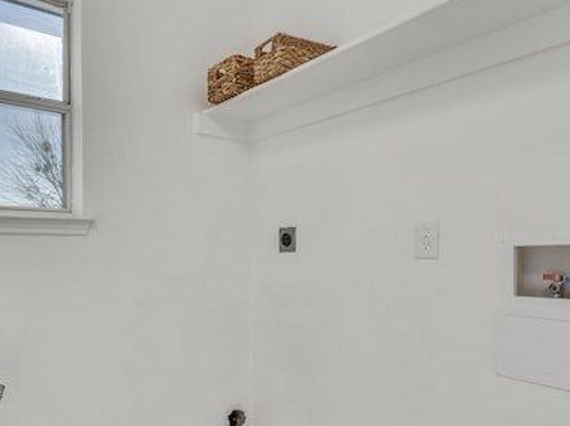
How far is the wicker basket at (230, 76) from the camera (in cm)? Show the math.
Opposite edges: (206, 88), (253, 65)
Physical size ≈ 24.7 cm
Apparent size = √((253 − 206)² + (88 − 65)²) = 52 px
Focal length ≈ 450 px
Depth = focal length × physical size / apparent size = 450 × 24.7 / 52 = 213.8 cm
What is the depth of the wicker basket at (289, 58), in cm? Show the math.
Opposite edges: (254, 84), (333, 46)
Physical size ≈ 35.8 cm
Apparent size = √((333 − 254)² + (84 − 46)²) = 88 px
Depth = focal length × physical size / apparent size = 450 × 35.8 / 88 = 183.1 cm
